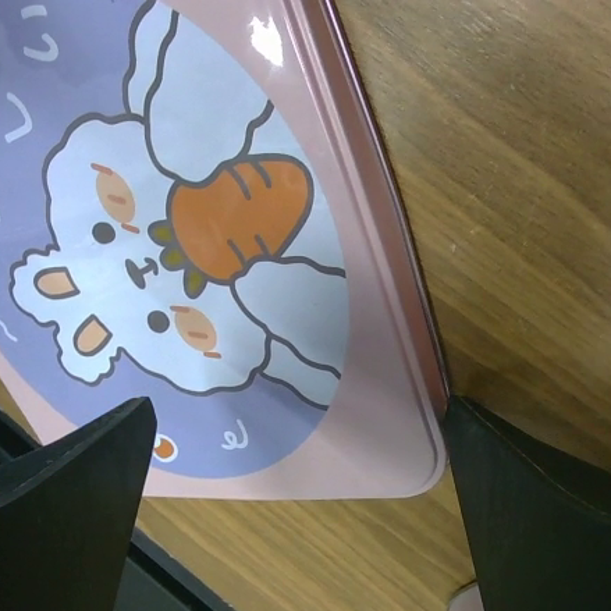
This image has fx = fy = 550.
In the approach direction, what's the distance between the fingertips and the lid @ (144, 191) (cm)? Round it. 5
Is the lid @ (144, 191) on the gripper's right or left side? left
